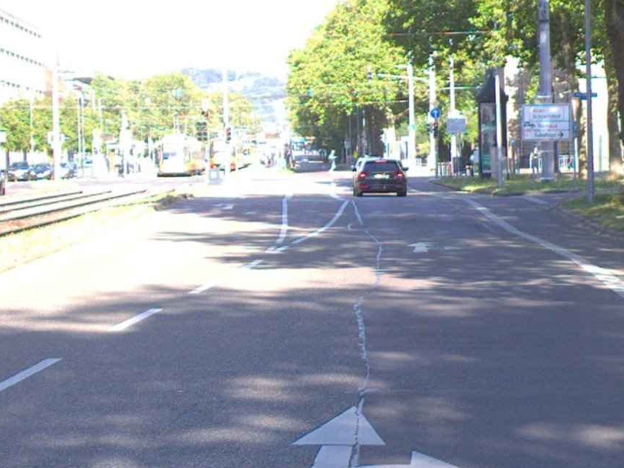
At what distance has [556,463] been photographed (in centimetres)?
1322

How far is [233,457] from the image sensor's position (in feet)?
43.6

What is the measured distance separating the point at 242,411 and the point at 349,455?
2348mm

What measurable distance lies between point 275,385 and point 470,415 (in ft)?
8.04

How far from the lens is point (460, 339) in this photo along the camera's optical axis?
71.7 feet

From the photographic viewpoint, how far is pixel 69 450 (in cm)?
1377

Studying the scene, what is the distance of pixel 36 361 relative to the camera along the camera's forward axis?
64.4 ft

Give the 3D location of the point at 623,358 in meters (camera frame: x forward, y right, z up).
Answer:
(19.82, 2.48, -0.98)

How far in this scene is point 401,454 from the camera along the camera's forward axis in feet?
44.2

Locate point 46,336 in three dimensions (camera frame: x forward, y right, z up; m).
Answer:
(22.48, -2.37, -0.91)

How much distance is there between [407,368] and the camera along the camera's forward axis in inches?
743

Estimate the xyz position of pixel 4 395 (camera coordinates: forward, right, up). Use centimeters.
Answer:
(1689, -206, -107)

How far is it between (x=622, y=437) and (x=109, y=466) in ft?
10.4

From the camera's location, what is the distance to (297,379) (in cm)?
1792

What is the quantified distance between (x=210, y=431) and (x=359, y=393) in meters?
2.53

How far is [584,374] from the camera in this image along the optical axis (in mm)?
18379
